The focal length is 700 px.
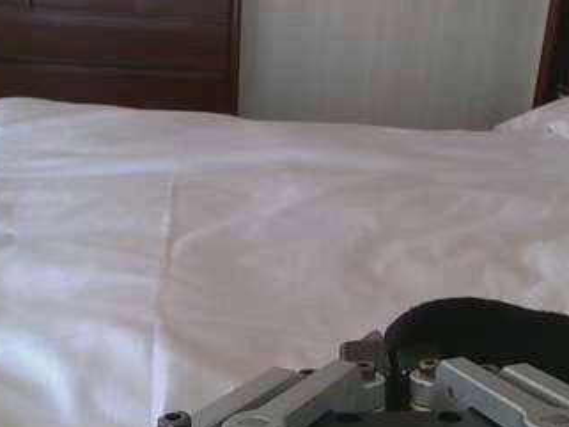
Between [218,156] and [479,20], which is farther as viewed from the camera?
[479,20]

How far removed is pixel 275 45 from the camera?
319.2 cm

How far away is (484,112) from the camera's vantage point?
3468 mm

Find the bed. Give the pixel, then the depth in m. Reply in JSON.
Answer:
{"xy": [185, 236], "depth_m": 0.732}

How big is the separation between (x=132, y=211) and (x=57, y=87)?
2.020 metres

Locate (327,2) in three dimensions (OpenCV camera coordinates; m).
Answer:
(0.198, -0.966, 3.164)

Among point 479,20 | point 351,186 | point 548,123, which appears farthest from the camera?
point 479,20

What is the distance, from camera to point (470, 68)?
132.95 inches

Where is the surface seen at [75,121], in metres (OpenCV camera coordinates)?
(-0.335, -0.150, 1.156)

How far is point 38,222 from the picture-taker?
0.769 metres

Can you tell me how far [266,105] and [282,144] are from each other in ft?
7.267

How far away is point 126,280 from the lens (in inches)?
24.97

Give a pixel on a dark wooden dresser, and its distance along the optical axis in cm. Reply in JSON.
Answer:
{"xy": [78, 32], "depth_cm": 259.3}

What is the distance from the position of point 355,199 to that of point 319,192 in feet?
0.159

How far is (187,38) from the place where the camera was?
2.663 metres

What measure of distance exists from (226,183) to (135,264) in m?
0.262

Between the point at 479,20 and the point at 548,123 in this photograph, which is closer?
the point at 548,123

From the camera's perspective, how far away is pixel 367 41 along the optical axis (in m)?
3.254

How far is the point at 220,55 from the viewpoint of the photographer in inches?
106.54
